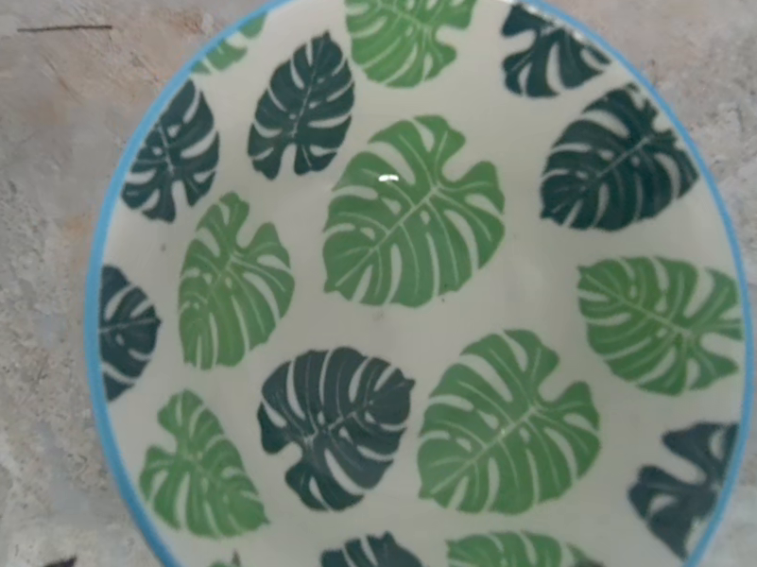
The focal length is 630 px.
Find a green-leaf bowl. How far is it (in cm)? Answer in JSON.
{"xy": [421, 326], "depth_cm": 15.8}
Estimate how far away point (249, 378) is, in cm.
14.6
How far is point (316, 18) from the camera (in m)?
0.12
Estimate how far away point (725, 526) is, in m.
0.17
